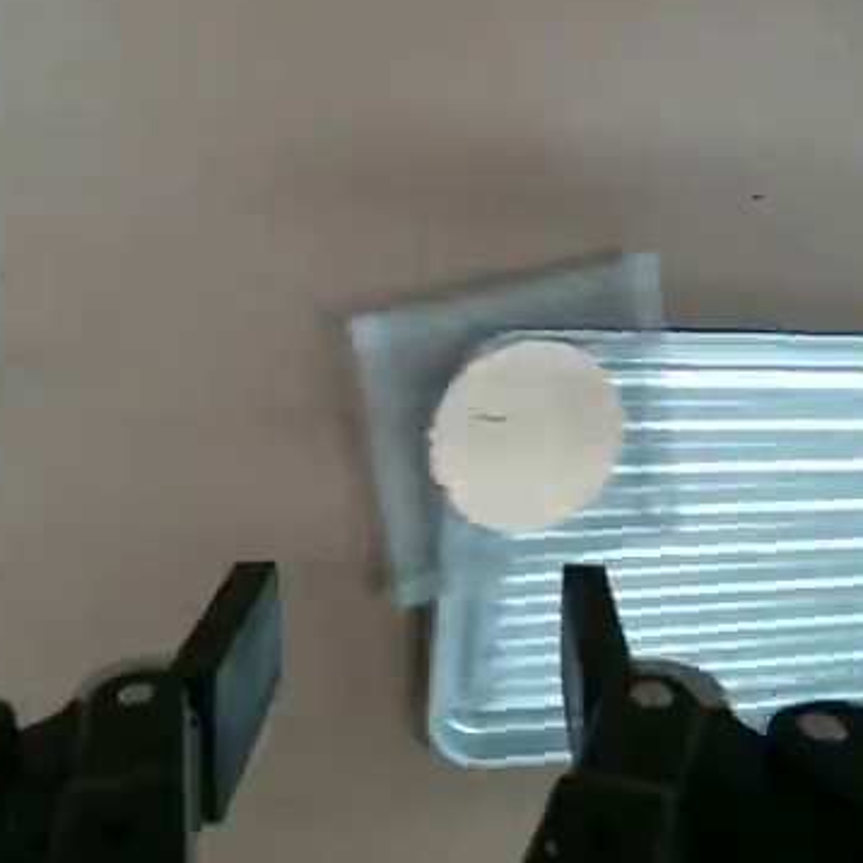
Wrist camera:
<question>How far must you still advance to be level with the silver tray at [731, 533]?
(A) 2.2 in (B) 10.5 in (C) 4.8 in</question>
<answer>B</answer>
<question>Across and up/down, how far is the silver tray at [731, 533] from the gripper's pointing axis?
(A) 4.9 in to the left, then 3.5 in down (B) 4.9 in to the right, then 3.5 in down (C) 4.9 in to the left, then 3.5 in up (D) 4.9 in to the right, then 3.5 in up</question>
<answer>B</answer>
